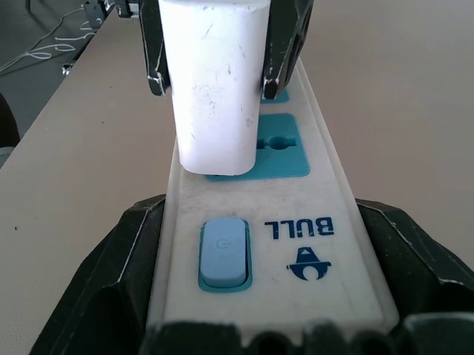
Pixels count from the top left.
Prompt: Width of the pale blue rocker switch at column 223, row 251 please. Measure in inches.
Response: 0.5 inches

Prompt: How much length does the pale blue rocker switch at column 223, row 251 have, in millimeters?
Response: 18 millimeters

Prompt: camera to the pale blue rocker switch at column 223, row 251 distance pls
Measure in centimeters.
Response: 7.4 centimeters

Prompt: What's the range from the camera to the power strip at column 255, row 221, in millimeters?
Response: 83 millimeters

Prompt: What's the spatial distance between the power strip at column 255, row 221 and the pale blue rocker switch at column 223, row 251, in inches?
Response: 0.6 inches

